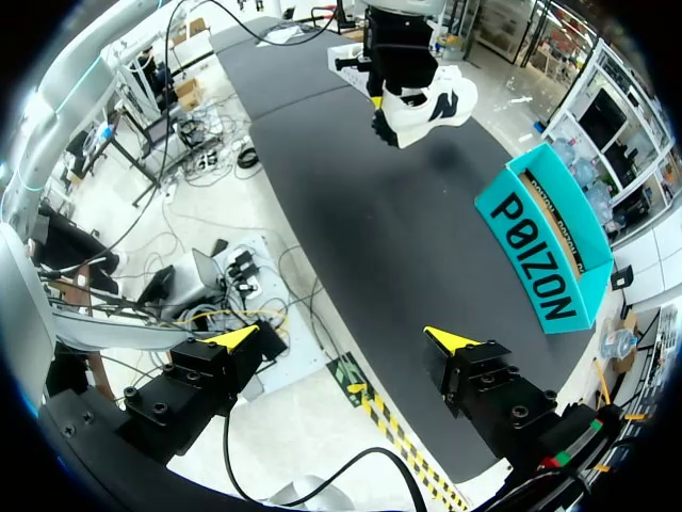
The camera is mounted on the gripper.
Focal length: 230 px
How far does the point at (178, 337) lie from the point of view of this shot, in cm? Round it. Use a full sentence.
The z-distance from the camera to the point at (178, 337) is 65 centimeters.

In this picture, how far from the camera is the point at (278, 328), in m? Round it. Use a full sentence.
From the viewpoint of this photo, the point at (278, 328) is 1.03 meters away.

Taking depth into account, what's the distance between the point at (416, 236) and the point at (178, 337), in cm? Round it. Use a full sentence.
As the crow flies, the point at (416, 236) to the point at (178, 337) is 89 centimeters.

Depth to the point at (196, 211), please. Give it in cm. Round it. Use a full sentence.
In this image, the depth of the point at (196, 211) is roughly 138 centimeters.

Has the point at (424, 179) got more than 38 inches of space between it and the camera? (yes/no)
No.

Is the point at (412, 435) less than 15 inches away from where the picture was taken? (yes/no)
No.

